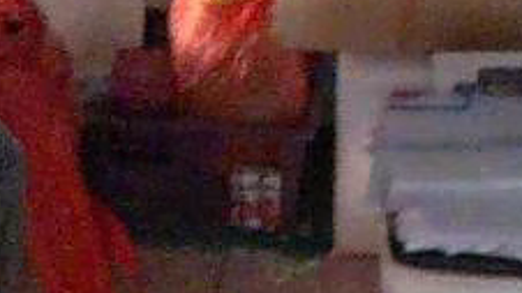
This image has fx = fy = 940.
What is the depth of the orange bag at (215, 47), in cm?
111.1
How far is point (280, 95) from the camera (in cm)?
109.9
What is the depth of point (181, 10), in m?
1.10
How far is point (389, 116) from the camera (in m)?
0.97
